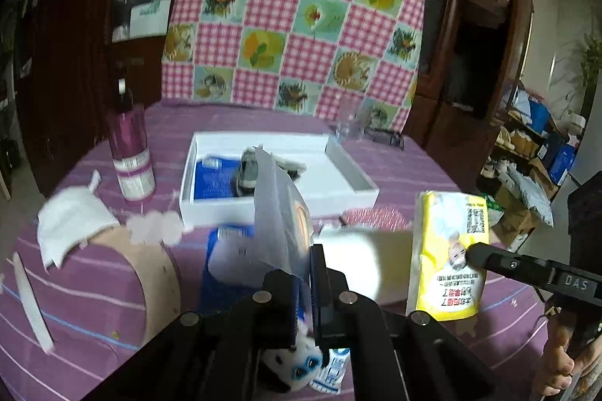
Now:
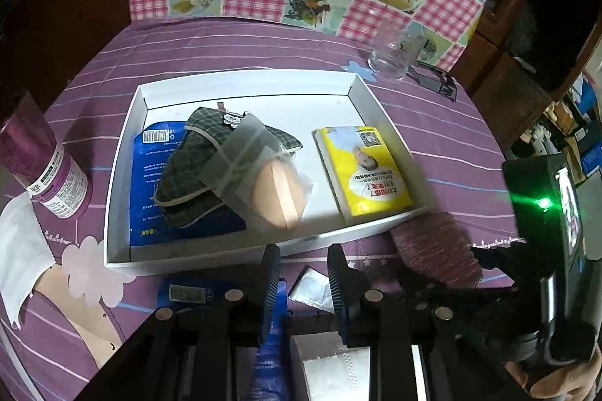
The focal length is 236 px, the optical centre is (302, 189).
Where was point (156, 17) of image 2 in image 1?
[183, 98]
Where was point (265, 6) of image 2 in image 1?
[262, 97]
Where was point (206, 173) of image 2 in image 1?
[249, 165]
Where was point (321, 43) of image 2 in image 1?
[302, 123]
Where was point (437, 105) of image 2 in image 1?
[389, 153]
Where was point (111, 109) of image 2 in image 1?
[164, 150]
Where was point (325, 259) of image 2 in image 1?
[313, 221]
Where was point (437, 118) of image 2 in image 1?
[388, 160]
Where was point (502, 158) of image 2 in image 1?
[448, 178]
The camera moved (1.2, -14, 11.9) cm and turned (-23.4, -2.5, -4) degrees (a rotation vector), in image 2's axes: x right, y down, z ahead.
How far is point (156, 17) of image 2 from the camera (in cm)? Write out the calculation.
Same point in image 1: (183, 98)
Lens distortion: too large to triangulate
Depth by eye ~ 33.3 cm
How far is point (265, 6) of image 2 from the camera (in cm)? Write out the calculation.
Same point in image 1: (262, 97)
Lens distortion: too large to triangulate
Depth by eye ~ 35.5 cm
